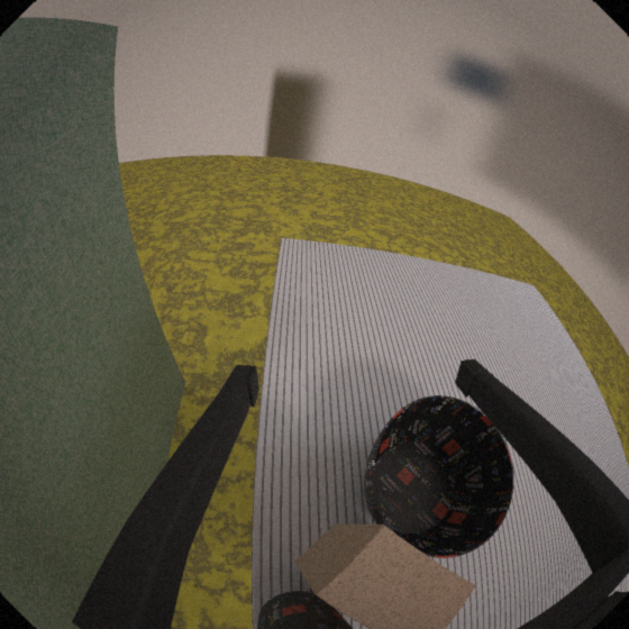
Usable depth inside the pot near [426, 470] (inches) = 2.7
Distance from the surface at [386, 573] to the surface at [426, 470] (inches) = 6.7
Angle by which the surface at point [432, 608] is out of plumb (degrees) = 90
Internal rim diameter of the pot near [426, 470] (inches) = 5.6
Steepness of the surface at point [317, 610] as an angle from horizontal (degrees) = 90
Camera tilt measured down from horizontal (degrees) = 45
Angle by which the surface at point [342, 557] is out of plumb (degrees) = 0
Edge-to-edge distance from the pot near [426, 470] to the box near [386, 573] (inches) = 0.3
